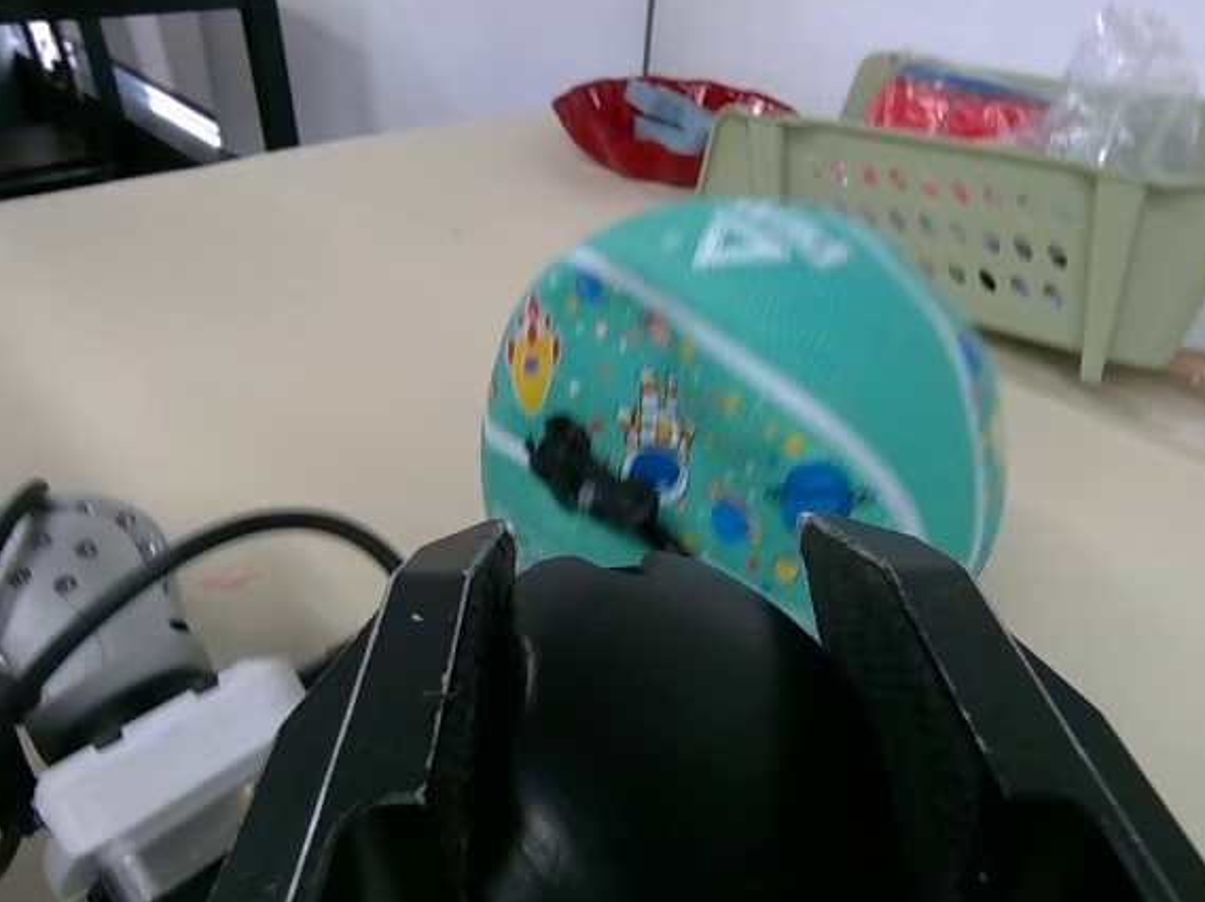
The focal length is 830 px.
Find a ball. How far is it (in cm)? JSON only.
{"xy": [752, 356], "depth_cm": 20.8}
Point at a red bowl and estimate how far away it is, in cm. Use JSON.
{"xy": [598, 117], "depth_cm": 74.8}
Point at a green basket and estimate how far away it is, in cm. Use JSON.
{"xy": [1087, 261], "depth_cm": 43.1}
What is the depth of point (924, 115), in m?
0.593
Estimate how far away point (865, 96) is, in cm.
64.6
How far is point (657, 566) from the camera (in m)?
0.088
